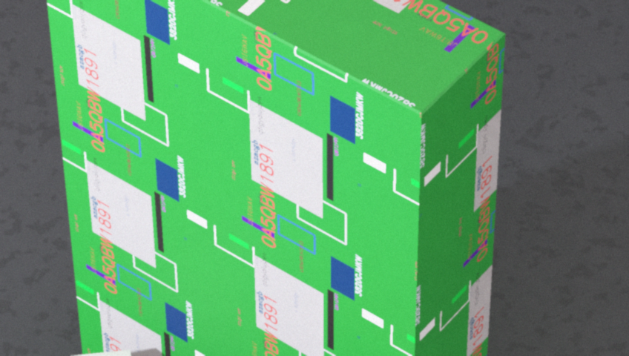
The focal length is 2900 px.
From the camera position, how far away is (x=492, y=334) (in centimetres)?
136.7

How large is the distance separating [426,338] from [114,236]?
16.1cm

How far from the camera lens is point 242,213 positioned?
116.2cm

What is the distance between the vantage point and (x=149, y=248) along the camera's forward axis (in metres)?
1.224

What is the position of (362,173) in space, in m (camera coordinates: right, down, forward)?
(0.018, -0.002, 1.093)

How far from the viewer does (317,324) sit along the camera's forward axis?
1177mm

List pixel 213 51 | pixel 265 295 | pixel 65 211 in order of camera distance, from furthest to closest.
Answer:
pixel 65 211, pixel 265 295, pixel 213 51

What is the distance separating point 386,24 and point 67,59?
0.158 m

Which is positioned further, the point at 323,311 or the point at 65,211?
the point at 65,211

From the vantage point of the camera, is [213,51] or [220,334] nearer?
[213,51]

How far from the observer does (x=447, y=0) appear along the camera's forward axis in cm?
152.6

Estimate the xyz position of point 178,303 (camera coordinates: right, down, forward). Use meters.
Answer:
(-0.058, 0.054, 1.237)

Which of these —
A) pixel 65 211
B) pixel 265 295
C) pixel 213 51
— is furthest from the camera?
pixel 65 211

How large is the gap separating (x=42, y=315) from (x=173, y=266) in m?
0.174

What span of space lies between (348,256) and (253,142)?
0.058 metres

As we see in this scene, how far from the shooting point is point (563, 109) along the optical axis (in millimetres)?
1470

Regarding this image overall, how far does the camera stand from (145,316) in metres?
1.261

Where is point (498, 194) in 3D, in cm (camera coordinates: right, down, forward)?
(9.1, 0.8, 142.9)

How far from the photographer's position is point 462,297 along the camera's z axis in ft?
3.807

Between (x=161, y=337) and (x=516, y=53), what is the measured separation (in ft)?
1.050

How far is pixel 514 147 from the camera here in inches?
57.15

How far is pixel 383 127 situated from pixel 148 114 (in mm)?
132
